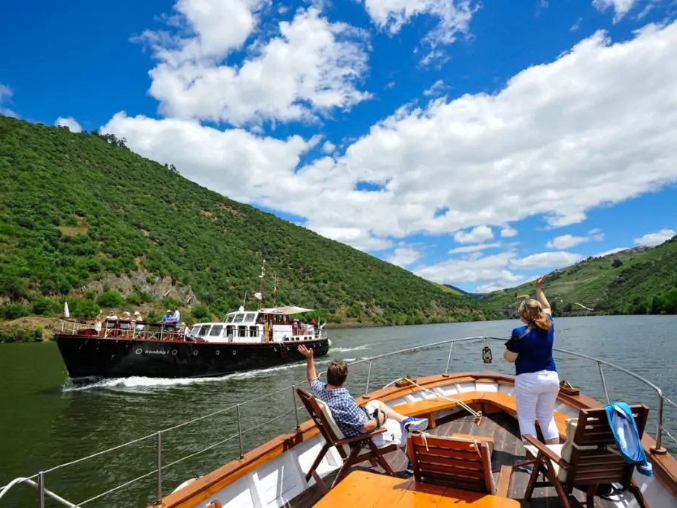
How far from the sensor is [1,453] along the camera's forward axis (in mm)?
11025

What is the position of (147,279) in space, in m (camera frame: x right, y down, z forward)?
(-20.66, 2.80, 47.76)

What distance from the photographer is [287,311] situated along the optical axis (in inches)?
1102

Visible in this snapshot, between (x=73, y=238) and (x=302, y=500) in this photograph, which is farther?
(x=73, y=238)

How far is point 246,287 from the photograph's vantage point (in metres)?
57.6

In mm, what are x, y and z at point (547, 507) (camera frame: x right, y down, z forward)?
(1904, 2311, 4078)

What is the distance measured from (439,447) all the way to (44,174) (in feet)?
226

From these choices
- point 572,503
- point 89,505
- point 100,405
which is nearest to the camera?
point 572,503

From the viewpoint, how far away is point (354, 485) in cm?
322

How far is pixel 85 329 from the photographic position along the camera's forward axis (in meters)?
20.1

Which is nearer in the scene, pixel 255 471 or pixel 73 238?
pixel 255 471

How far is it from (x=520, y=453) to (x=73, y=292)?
44826 mm

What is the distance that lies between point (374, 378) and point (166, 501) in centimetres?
1930

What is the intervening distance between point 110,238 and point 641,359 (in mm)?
51918

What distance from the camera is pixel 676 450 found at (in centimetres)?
1065

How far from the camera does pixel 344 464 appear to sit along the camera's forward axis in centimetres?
440

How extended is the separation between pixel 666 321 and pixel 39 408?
226 feet

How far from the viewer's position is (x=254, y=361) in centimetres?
2481

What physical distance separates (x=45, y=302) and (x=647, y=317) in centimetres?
8497

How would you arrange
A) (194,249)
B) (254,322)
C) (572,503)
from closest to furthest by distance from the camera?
(572,503) → (254,322) → (194,249)

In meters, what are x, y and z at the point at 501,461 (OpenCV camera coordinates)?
(1.91, 2.44, 5.25)

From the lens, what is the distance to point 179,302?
47380mm

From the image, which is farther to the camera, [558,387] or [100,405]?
[100,405]
